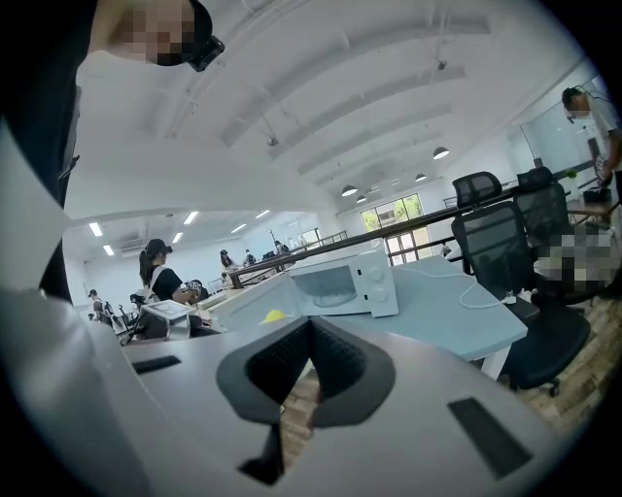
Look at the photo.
[request] Tell me how far into the scene point (407, 131) sits, measured from the camera.
[reply] 3.31 m.
[request] in the picture how much farther away point (353, 214) is than the microwave at (336, 281)
[reply] 5.43 m.
[request] How far away does point (443, 294) sit from the point where this was shot?
[reply] 0.44 m.
[request] In this image, is point (290, 219) over 2.6 m away from the camera? Yes or no?
[reply] Yes.
[request] What distance is point (239, 167) from the camera at?
[reply] 3.00 m.
